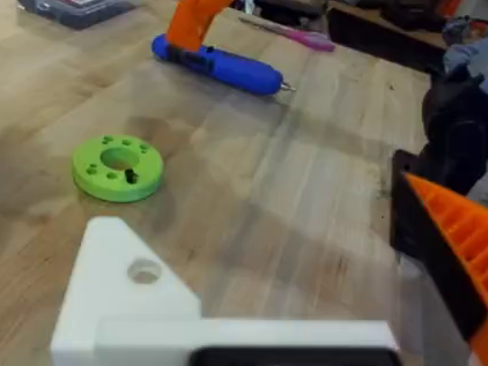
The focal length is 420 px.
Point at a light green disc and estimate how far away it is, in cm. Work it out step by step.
Pixel: (117, 162)
Edge pixels: (72, 168), (163, 168)
Apparent size = 163 - 72 = 91 px
Physical size ~ 8.7 cm
Depth = focal length * physical size / apparent size = 420 * 8.7 / 91 = 40.2 cm
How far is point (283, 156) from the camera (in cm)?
52.0
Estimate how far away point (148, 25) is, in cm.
77.0
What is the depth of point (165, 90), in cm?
59.0
